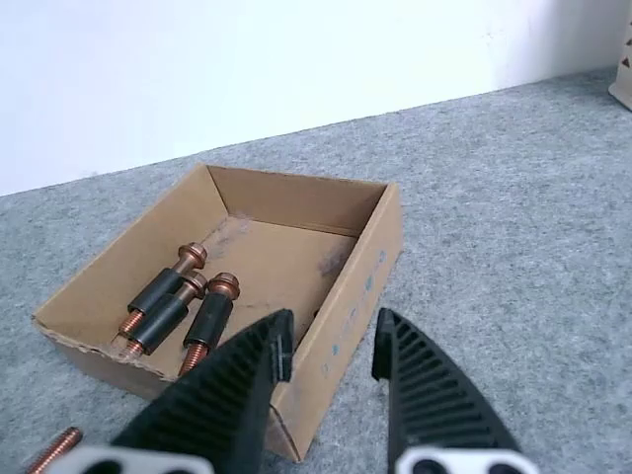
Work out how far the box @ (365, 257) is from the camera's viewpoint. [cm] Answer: Roughly 24.1 cm.
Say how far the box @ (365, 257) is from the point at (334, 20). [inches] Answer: Roughly 11.3 in.
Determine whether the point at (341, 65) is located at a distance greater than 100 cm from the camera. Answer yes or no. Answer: No.
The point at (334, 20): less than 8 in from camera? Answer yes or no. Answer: No.
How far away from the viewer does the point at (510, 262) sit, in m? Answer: Roughly 0.281 m.
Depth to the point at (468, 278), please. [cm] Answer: Roughly 27.6 cm.
